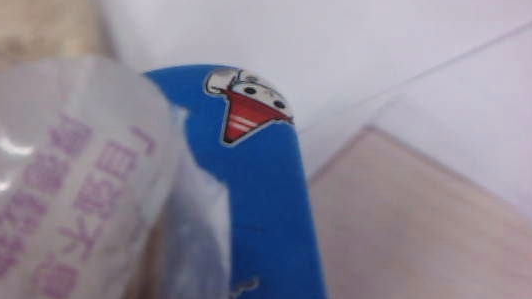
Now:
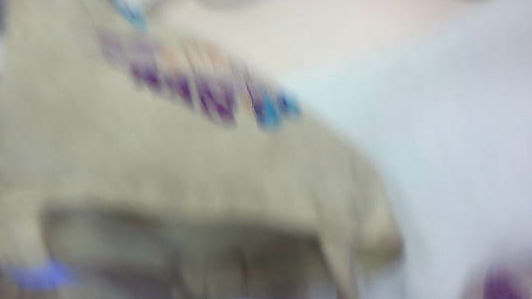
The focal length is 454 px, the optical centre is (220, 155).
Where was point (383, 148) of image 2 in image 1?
out of view
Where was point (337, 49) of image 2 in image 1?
out of view
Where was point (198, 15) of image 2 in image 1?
out of view
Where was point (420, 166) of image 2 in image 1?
out of view
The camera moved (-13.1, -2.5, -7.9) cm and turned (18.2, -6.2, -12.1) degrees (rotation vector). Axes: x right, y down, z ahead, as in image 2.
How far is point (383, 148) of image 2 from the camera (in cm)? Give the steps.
Match in image 1: out of view, so can't triangulate
Estimated depth ≈ 33.2 cm
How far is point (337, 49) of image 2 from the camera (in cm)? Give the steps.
Match in image 1: out of view, so can't triangulate
Estimated depth ≈ 40.0 cm
